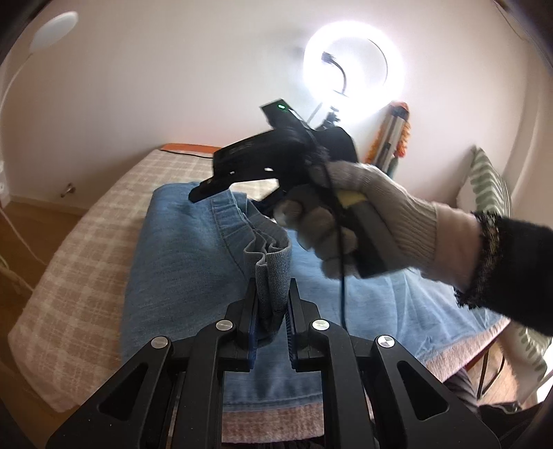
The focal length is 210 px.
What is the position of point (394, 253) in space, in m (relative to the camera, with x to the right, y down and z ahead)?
(0.091, 0.018, 0.141)

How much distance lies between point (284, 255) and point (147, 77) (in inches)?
26.46

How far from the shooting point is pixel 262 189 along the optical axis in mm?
411

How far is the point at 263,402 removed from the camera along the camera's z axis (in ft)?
0.38

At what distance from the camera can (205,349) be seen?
59 mm

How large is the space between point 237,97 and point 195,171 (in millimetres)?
277

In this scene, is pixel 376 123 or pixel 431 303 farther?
pixel 376 123

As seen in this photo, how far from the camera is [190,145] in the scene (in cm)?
56.0

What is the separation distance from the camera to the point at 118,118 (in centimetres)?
47.0

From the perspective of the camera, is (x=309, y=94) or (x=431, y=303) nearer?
(x=431, y=303)

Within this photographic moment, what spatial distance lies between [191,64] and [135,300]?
0.61 m

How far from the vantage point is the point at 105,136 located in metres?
0.49

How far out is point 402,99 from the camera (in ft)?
1.74

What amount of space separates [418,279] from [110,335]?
16.68 inches

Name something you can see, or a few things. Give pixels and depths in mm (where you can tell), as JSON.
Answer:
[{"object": "striped cushion", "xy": [491, 180]}, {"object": "beige plaid blanket", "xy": [86, 263]}, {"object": "ring light", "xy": [353, 66]}, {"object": "grey elastic waistband", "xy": [273, 266], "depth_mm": 90}]

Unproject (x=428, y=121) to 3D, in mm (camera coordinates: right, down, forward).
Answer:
(592, -414, 573)

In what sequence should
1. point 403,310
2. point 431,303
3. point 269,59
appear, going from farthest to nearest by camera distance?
point 269,59, point 431,303, point 403,310

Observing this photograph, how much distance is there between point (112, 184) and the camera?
0.60 m
